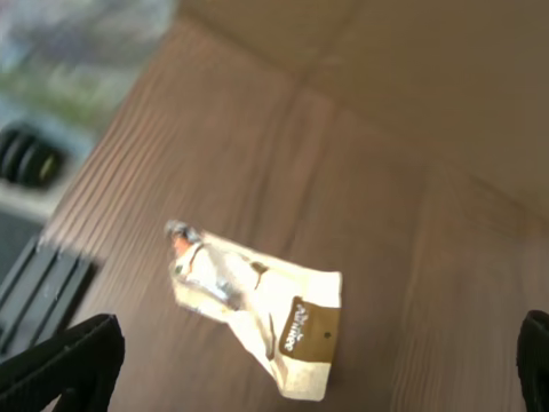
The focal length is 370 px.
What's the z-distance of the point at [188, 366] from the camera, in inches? 16 inches.
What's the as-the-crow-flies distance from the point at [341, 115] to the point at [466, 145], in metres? 0.20 metres.
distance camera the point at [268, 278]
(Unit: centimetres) 44 centimetres.
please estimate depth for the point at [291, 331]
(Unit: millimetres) 426 millimetres.
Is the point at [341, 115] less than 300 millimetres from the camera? No.
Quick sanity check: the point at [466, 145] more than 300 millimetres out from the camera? Yes.
